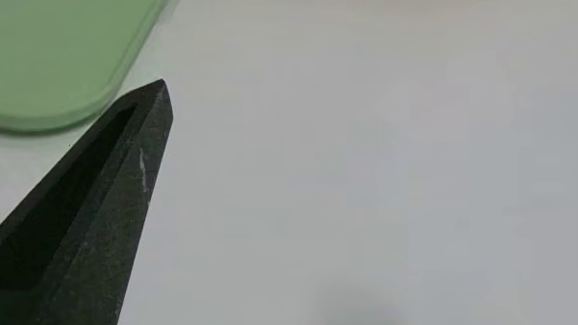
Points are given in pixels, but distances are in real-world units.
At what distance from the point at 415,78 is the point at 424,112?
3.0 cm

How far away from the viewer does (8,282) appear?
3.18 inches

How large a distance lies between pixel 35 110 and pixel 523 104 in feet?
0.818

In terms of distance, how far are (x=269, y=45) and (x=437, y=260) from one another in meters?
0.156

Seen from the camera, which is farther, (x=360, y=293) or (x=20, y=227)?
(x=360, y=293)

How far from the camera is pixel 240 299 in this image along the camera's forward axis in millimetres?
222

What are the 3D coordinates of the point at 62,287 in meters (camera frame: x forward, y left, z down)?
(0.079, 0.027, 0.015)

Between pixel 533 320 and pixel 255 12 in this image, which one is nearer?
pixel 533 320

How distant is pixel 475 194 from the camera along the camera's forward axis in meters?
0.280

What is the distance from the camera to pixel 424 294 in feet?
0.770

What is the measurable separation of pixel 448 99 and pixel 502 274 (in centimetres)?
11.6

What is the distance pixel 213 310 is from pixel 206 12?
0.195 m

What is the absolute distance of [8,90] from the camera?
0.280m

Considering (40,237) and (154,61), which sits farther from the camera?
(154,61)

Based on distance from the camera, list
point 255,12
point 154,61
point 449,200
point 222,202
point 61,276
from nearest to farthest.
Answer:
point 61,276
point 222,202
point 449,200
point 154,61
point 255,12

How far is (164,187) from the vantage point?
10.00 inches

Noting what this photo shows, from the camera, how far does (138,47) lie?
30.9 centimetres

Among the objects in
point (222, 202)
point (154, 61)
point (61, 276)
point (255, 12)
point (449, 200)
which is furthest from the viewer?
point (255, 12)

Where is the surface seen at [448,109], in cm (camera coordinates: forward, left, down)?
(32.5, -8.5, -2.8)

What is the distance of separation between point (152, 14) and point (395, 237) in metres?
0.175

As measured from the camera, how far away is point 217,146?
0.907ft

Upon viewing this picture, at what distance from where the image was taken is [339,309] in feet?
0.738

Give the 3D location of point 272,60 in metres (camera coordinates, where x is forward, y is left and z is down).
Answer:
(0.331, 0.008, -0.054)
